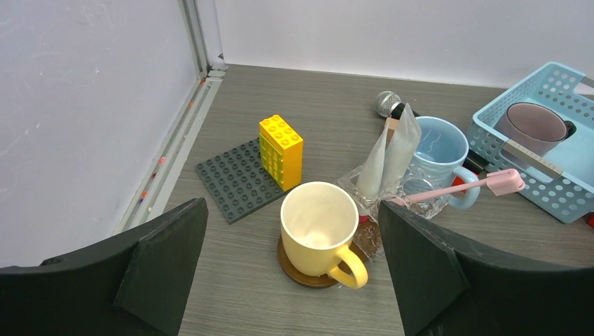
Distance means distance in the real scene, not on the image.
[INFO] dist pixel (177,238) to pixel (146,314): 0.029 m.
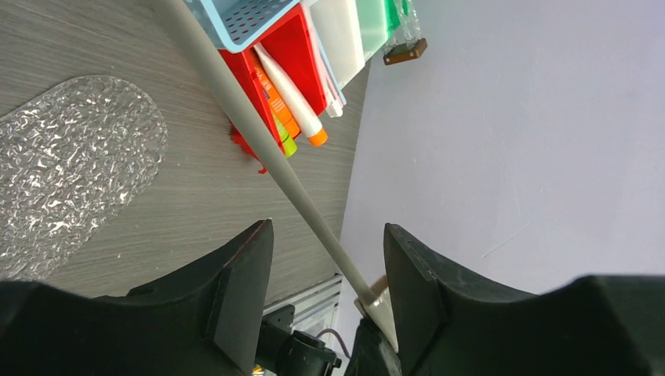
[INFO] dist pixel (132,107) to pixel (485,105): 0.631 m.
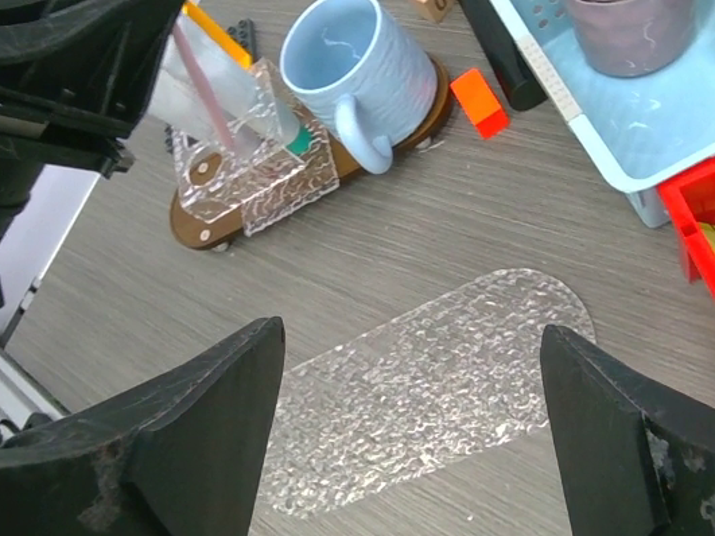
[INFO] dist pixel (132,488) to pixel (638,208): 0.348 m.
